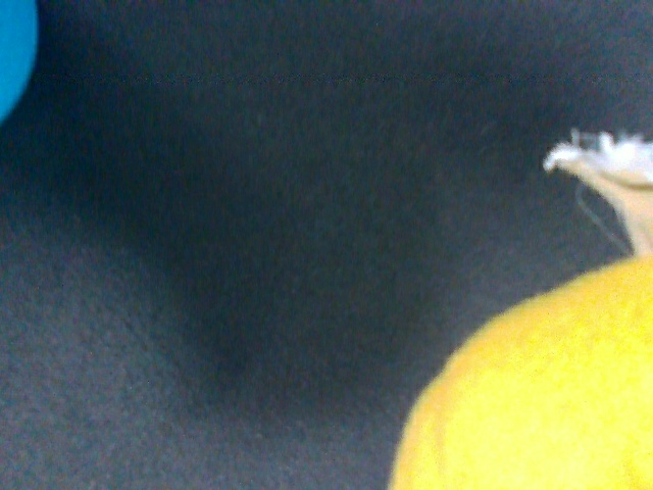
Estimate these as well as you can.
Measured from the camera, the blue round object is 0.129 meters away.
